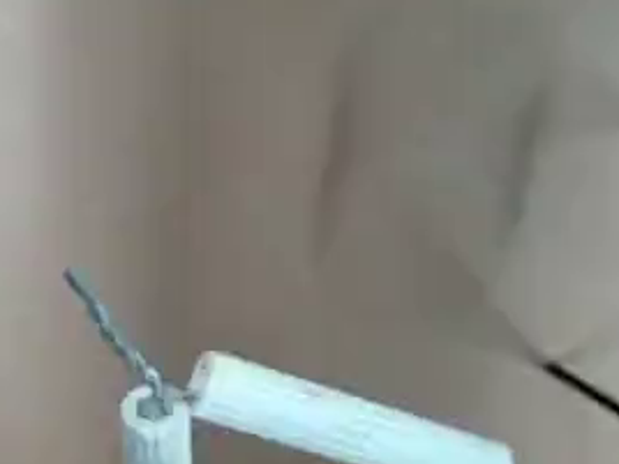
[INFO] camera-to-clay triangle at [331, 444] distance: 14.6 cm
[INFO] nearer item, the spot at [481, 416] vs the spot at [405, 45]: the spot at [405, 45]
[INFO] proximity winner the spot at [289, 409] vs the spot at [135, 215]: the spot at [289, 409]
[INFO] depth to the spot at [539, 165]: 37.3 cm
